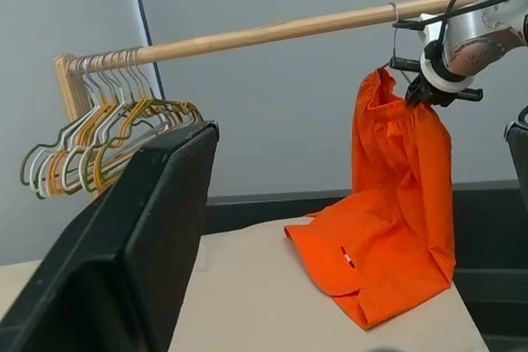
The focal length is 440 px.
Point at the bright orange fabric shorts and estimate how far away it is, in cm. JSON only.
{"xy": [393, 202], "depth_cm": 62.2}
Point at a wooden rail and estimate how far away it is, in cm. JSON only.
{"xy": [299, 30], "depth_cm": 64.2}
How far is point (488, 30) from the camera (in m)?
0.427
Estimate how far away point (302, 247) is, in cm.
57.3
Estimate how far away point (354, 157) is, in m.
0.685
